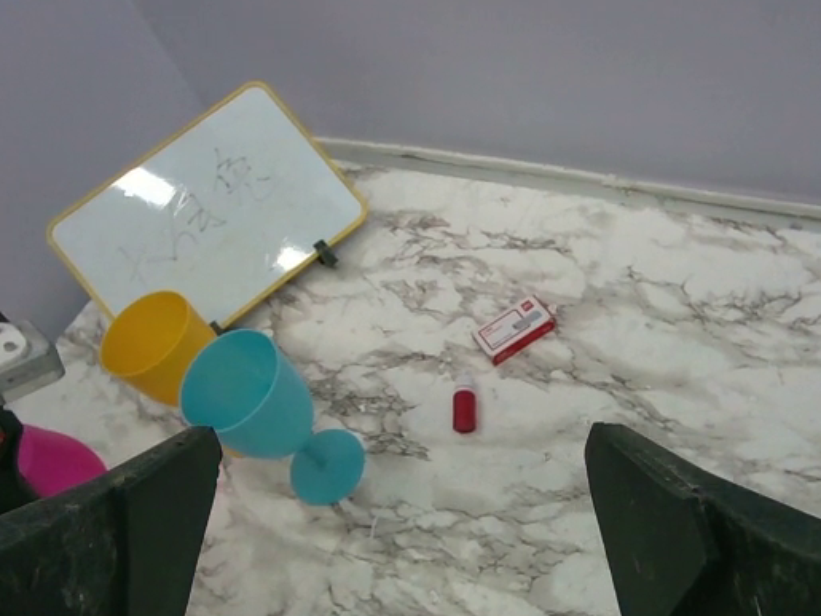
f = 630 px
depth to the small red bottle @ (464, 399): 0.556 metres
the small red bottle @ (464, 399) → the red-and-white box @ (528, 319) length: 0.098 metres
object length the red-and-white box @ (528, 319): 0.071 metres
